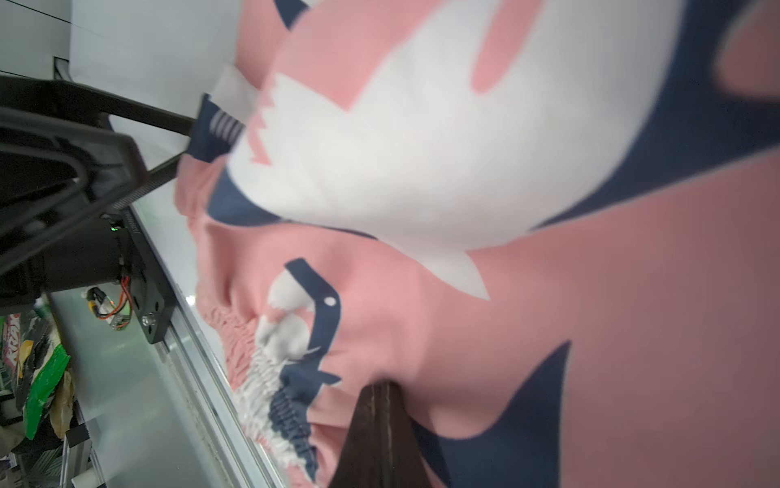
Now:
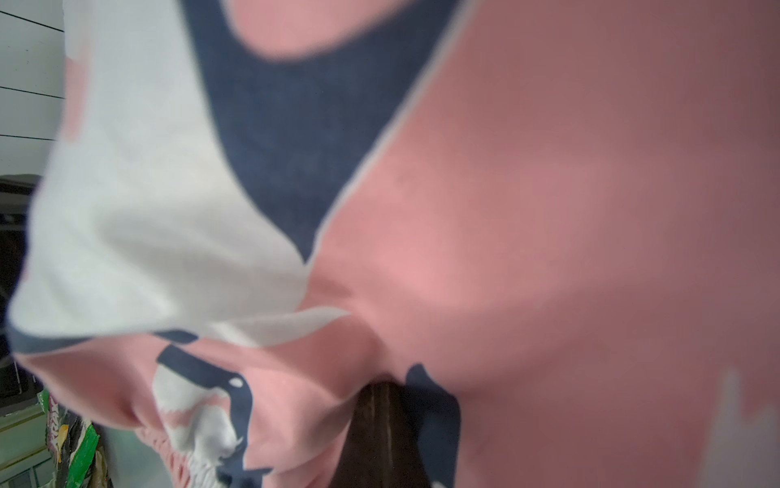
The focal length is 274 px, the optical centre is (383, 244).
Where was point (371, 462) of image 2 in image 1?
on the gripper
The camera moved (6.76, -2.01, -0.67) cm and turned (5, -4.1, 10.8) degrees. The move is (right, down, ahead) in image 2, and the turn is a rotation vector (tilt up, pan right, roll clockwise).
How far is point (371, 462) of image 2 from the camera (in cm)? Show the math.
In image 1: it moves with the camera, so can't triangulate
Depth ≈ 6.3 cm
